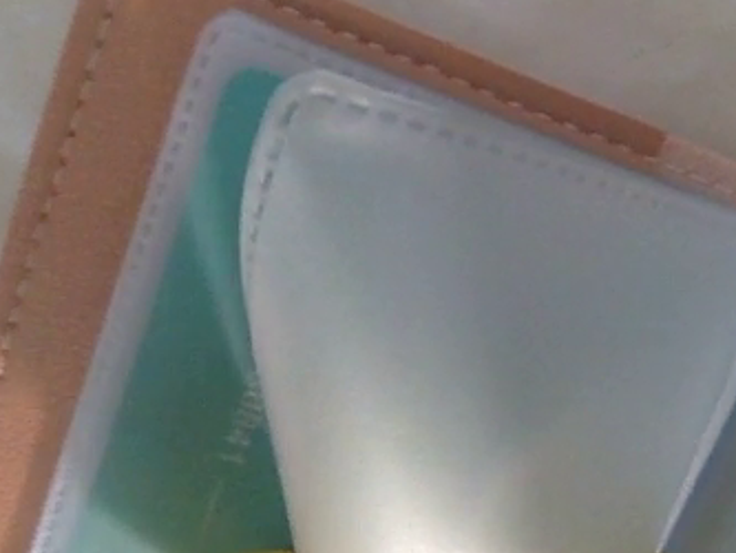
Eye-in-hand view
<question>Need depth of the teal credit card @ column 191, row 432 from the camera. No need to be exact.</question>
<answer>4 in</answer>
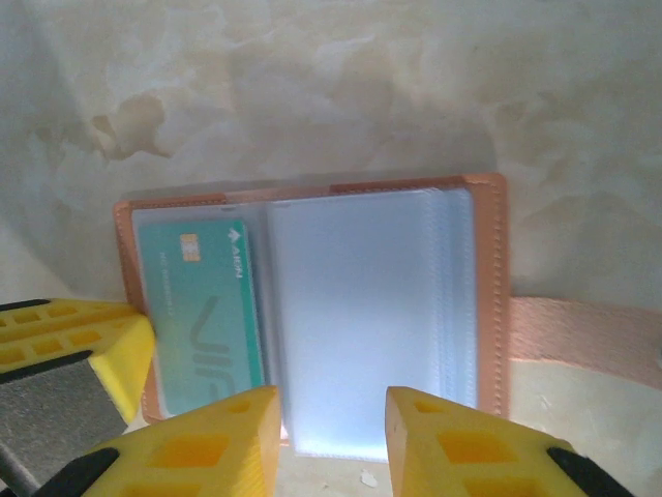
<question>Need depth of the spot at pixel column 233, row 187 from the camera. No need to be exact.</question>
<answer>6 in</answer>
